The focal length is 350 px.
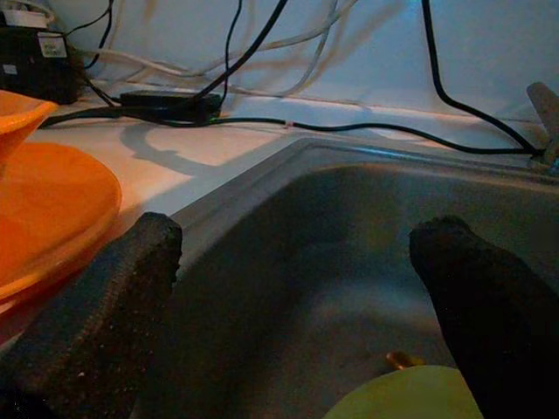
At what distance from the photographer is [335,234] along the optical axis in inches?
13.88

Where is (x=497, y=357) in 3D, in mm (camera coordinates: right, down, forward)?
(42, 30, 68)

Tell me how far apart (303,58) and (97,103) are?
1.066 ft

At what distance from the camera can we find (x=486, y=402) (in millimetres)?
71

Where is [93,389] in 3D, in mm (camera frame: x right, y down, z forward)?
(-31, 31, 58)

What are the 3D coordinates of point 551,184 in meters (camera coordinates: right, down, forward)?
(0.243, -0.017, 0.313)

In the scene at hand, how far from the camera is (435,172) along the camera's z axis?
1.113 ft

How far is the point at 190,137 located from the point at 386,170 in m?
0.21

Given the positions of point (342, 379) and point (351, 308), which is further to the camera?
point (351, 308)

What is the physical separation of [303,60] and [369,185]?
18.7cm

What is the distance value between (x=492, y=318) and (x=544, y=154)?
0.35m

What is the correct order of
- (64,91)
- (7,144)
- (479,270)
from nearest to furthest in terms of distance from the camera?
(479,270) → (7,144) → (64,91)

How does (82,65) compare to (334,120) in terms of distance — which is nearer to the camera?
(334,120)

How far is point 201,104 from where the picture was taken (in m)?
0.46

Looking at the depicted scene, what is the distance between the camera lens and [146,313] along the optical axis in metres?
0.07

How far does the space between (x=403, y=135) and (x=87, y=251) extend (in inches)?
14.14

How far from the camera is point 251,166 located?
1.039 feet

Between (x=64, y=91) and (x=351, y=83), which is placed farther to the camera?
(x=64, y=91)

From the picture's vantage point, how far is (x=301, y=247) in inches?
12.85

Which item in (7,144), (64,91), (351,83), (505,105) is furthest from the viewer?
(64,91)

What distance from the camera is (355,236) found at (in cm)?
36.0

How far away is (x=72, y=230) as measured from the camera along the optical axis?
0.17 m

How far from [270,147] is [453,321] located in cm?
30.6
